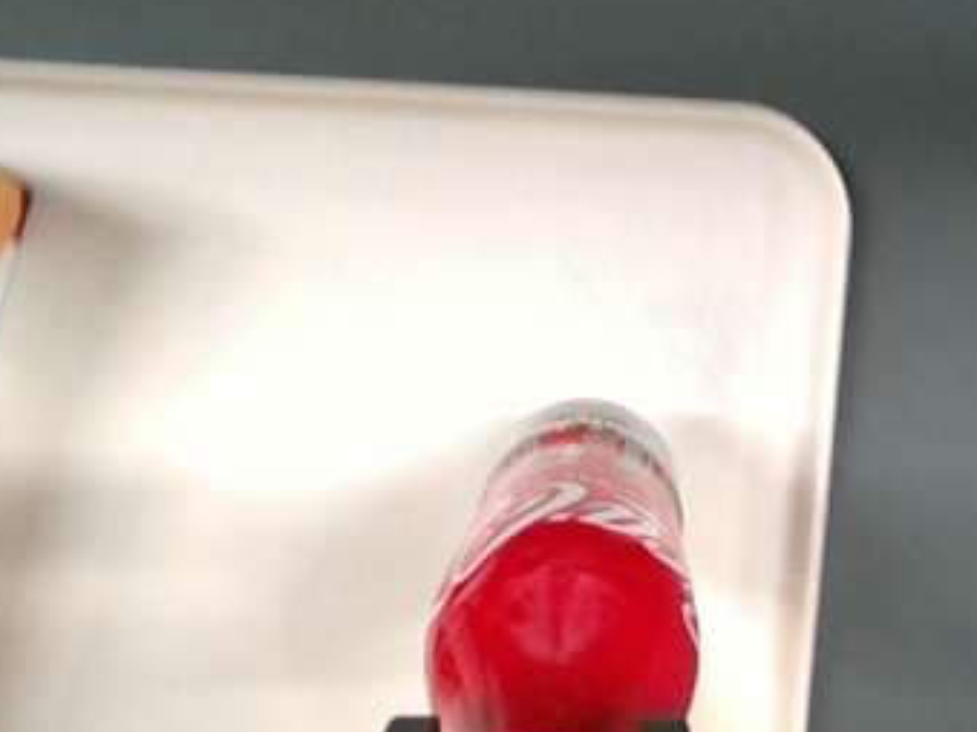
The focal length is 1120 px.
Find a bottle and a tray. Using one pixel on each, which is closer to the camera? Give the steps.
Bottle: at (563, 641), depth ≈ 16.4 cm
Tray: at (295, 295), depth ≈ 36.2 cm
Comparison: 16.4 < 36.2
Answer: bottle
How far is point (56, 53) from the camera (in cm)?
36.1
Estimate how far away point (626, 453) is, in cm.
23.5
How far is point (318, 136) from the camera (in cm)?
35.9
